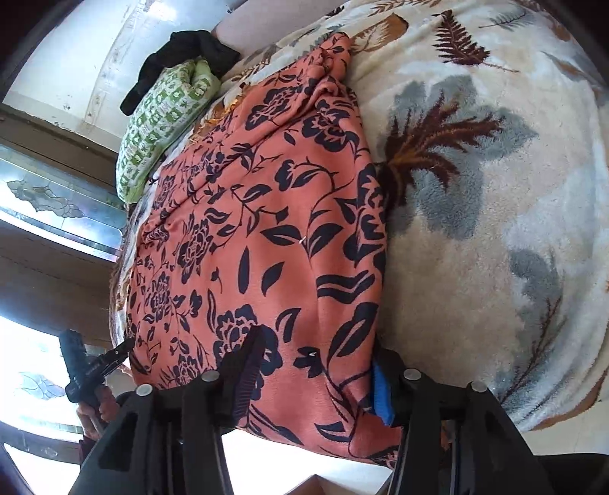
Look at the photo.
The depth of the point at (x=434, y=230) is 11.2cm.
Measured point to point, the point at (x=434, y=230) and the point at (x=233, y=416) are 12.4cm apart.
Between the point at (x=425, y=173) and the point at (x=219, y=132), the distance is 32.0cm.
